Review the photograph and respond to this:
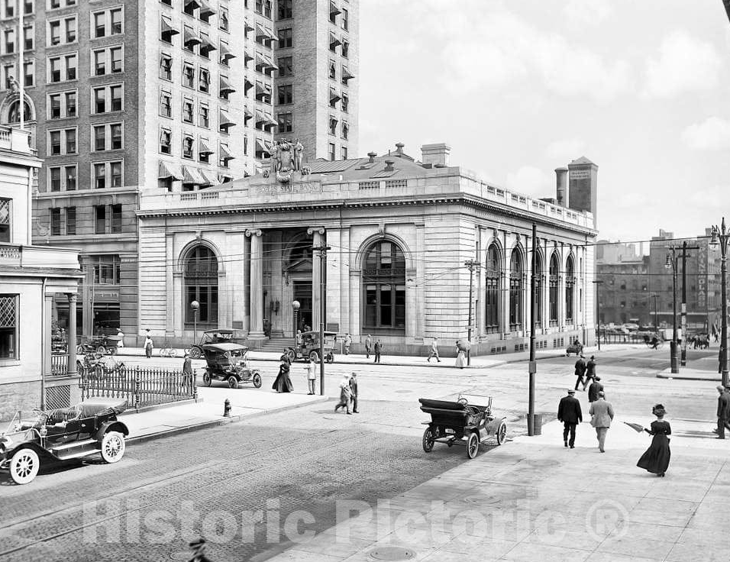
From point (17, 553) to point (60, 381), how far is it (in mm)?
15203

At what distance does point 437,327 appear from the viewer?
5279 cm

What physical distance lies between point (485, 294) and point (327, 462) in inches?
1489

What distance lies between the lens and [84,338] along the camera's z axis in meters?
59.0

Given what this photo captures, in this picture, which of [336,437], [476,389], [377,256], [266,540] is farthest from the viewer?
[377,256]

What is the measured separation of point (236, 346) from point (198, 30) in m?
40.9

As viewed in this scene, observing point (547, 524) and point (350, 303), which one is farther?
point (350, 303)

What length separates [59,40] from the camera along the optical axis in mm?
64161

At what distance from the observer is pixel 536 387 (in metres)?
36.6

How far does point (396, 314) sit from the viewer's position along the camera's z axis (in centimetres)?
5479

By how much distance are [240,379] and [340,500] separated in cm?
2078

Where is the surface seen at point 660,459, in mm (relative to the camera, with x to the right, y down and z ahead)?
(6734, 4058, 17795)

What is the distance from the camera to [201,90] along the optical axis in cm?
6937

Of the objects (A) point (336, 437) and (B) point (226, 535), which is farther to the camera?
(A) point (336, 437)

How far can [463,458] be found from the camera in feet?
67.3

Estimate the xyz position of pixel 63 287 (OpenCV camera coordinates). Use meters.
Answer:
(-10.64, 0.23, 27.34)

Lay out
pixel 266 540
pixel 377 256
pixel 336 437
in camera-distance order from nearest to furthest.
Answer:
pixel 266 540 < pixel 336 437 < pixel 377 256

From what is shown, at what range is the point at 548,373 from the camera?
4364 centimetres

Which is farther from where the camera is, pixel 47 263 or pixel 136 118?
pixel 136 118

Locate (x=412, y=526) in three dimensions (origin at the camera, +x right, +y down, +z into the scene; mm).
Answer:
(870, 4478, 14204)

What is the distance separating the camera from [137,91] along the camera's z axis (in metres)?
62.7

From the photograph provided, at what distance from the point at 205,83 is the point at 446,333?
33920 mm

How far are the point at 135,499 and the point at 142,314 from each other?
157ft
